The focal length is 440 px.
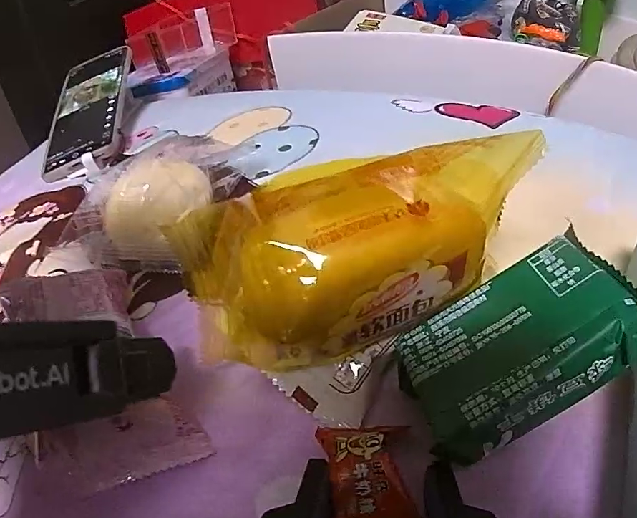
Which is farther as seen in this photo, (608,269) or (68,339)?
(608,269)

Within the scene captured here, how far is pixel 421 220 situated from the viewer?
4.38 inches

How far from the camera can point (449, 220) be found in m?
0.11

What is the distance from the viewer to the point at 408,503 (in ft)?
0.33

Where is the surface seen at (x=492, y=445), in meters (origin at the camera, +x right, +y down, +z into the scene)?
(0.051, 0.053, 0.113)

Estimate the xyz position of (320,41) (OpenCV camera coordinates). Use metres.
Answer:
(-0.004, -0.196, 0.362)

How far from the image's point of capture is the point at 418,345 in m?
0.13

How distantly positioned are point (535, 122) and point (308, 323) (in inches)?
9.47

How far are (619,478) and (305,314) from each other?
11.0 cm

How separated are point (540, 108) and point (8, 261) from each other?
0.40 meters

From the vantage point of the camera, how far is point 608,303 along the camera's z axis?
0.10m

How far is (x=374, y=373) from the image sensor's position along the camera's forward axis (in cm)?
13.7

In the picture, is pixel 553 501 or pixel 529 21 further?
pixel 529 21

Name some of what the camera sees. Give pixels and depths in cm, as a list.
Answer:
- yellow bread pack [366, 273]: 10.8 cm
- orange candy [372, 491]: 10.4 cm
- worktop [237, 425]: 14.0 cm
- green packet [516, 345]: 11.2 cm

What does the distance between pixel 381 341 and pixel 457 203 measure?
0.05m

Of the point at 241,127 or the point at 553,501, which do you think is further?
the point at 241,127

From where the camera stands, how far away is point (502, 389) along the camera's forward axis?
106mm

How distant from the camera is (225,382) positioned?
0.503 ft
